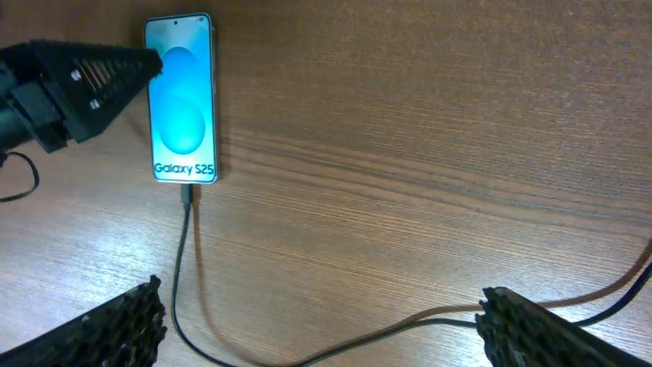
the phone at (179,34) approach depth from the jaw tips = 25.0 cm
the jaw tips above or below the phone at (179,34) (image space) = below
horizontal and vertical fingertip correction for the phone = left: 13.0 cm and up: 7.0 cm
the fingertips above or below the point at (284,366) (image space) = above
